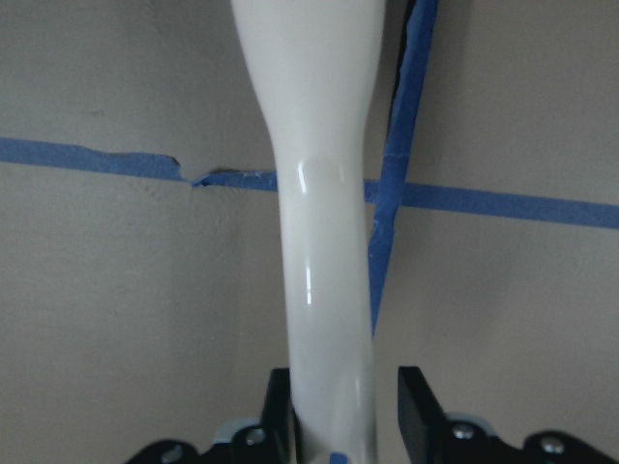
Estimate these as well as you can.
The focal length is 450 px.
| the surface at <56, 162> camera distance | 18 cm. |
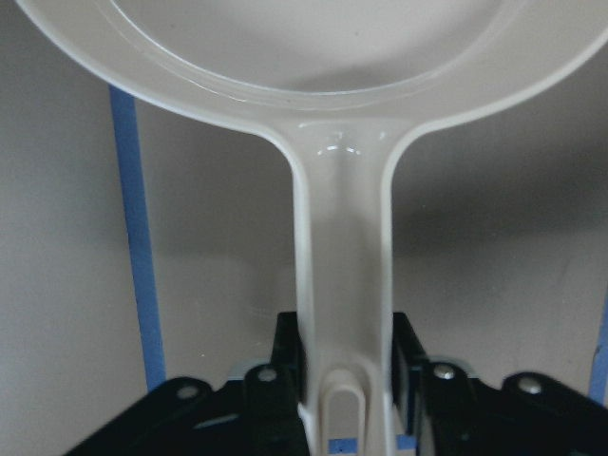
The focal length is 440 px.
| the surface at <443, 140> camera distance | 20 cm. |
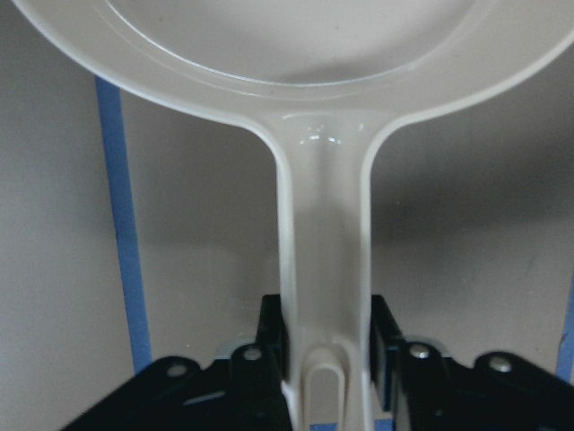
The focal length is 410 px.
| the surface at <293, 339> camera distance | 14 cm. |
